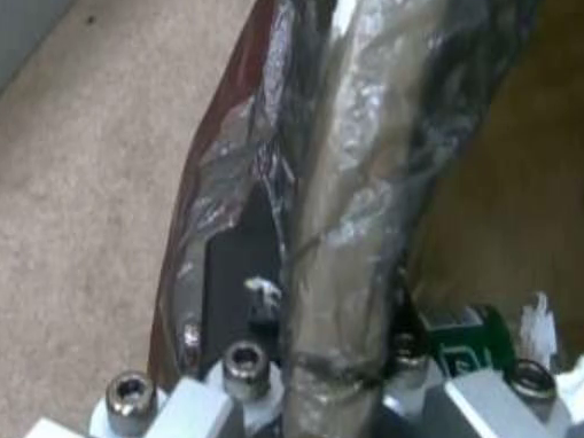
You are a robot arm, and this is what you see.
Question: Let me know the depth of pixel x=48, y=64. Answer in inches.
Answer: 23.5 inches

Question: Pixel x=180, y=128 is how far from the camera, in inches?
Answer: 22.6 inches

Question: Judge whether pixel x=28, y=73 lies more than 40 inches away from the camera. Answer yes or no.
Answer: No

